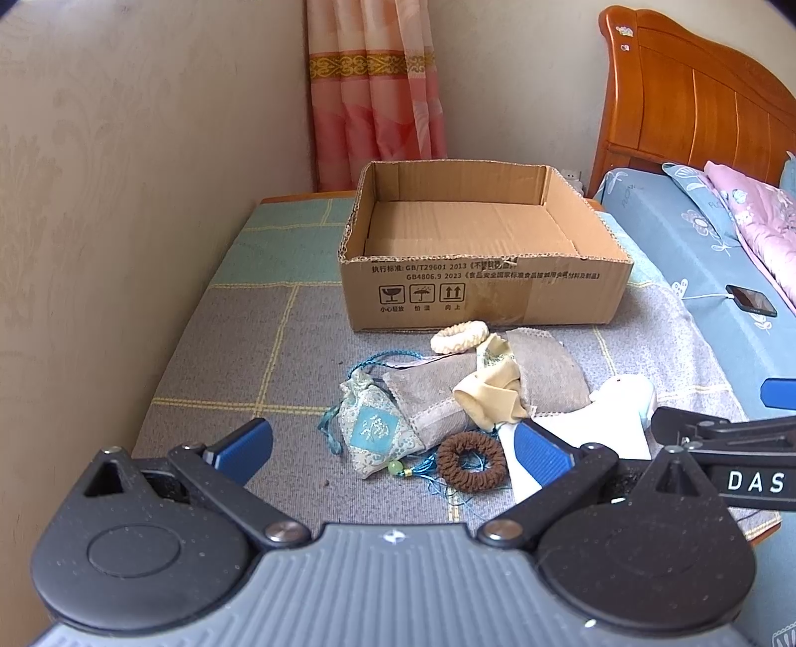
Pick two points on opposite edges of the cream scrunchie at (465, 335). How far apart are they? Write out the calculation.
True size: about 4.8 cm
Edge pixels: (431, 347), (487, 328)
Size in pixels = sqrt((487 - 431)^2 + (347 - 328)^2) = 59 px
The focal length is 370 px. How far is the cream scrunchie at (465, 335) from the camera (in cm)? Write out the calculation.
Depth = focal length * true size / size in pixels = 370 * 4.8 / 59 = 30.1 cm
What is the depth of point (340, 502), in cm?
22.2
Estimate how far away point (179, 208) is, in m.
0.339
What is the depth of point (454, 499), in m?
0.221
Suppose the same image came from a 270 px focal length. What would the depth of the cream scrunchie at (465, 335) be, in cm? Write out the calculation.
Depth = focal length * true size / size in pixels = 270 * 4.8 / 59 = 22.0 cm
